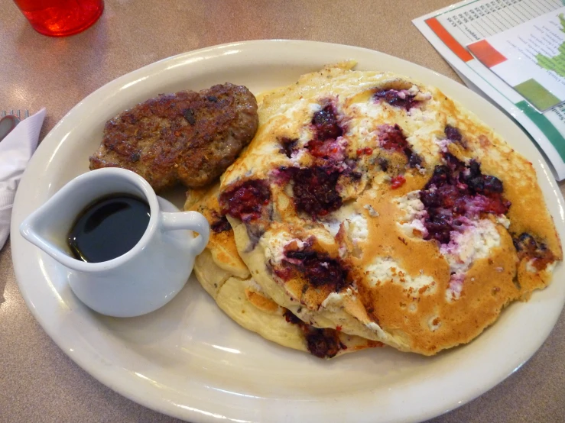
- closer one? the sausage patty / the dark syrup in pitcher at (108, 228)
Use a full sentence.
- Between the sausage patty and the dark syrup in pitcher at (108, 228), the one that comes first in depth is the dark syrup in pitcher.
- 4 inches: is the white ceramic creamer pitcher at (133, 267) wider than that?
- No.
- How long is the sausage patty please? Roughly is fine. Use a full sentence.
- The physical length of the sausage patty comes to roughly 4 inches.
